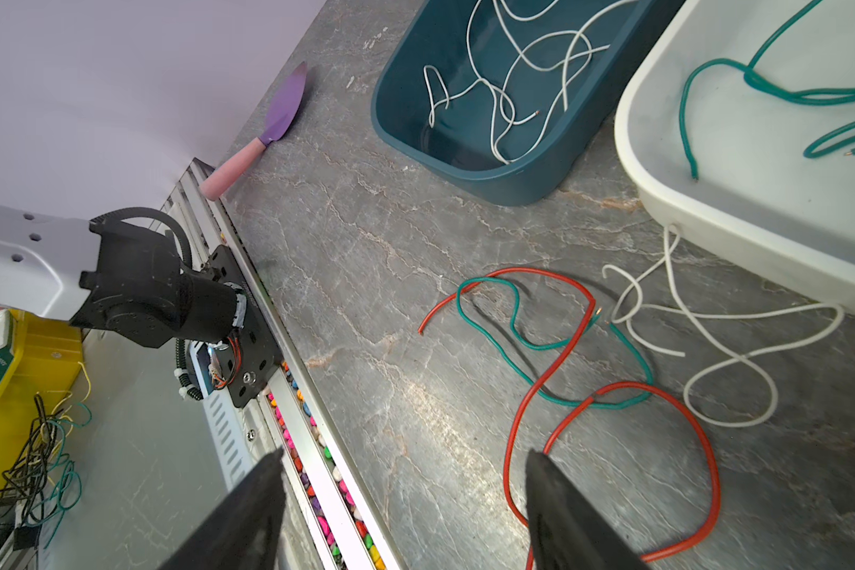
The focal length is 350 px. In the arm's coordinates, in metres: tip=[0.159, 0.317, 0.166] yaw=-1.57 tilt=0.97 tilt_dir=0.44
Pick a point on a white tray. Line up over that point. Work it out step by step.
White tray: pixel (803, 219)
Where the gripper would land: (534, 440)
Offset right in the image ≈ 0.147 m
Offset up in the image ≈ 0.098 m
Image right, in the arm's axes = (cos(yaw), sin(yaw)) = (cos(-1.57), sin(-1.57)) = (0.001, -1.000)
Image up, in the arm's axes = (-sin(yaw), cos(yaw)) = (1.000, 0.001)
Move = offset right * image right + offset up * image up = 0.147 * (0.001, -1.000) + 0.098 * (1.000, 0.001) = (0.098, -0.147) m
Target = tip + move = (0.159, 0.317) + (0.098, -0.147) = (0.257, 0.170) m
Distance to move = sqrt(0.098^2 + (-0.147)^2) = 0.177 m
Lined up before moving (within 0.02 m)? 0.177 >= 0.02, so no
